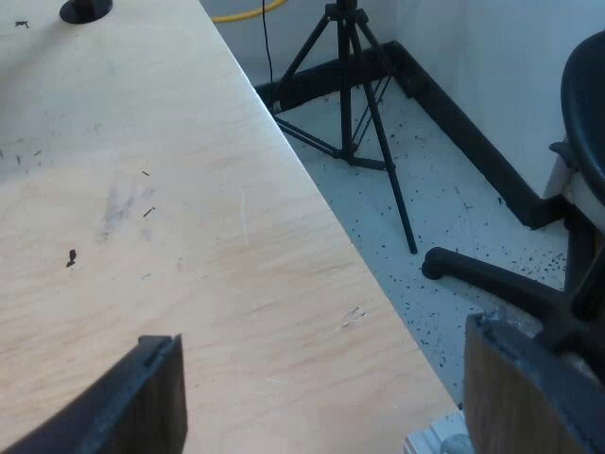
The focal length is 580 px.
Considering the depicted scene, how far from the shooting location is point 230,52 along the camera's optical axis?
48.5 cm

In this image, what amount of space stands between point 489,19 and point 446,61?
0.198 metres

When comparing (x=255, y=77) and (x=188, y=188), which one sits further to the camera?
(x=255, y=77)

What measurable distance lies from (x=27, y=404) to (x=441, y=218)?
1.094 meters

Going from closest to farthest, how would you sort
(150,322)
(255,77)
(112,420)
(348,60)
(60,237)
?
(112,420)
(150,322)
(60,237)
(348,60)
(255,77)

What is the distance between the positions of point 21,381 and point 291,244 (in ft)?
0.550

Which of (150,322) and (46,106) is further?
(46,106)

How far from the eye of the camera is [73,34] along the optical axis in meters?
0.519

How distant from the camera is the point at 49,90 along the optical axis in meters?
0.470

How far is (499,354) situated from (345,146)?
1.289 m

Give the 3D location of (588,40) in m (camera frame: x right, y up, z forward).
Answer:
(0.380, 0.271, 0.798)

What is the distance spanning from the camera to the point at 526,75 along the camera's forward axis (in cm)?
111.9

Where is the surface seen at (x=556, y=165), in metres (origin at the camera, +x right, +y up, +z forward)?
(0.485, 0.143, 1.151)

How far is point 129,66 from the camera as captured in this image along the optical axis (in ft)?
1.585

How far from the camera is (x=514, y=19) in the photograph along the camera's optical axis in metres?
1.086

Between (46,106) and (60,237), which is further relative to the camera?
(46,106)

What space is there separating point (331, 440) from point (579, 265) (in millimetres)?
1008

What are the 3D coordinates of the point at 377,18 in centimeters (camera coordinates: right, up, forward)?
(16.5, 54.5, 144.6)

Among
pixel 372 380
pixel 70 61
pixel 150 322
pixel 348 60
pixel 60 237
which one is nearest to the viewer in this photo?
pixel 372 380

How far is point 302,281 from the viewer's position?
341 mm

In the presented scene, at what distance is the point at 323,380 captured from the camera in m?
0.302

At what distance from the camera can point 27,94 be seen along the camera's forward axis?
47.0 cm

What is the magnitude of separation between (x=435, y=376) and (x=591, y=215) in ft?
3.321
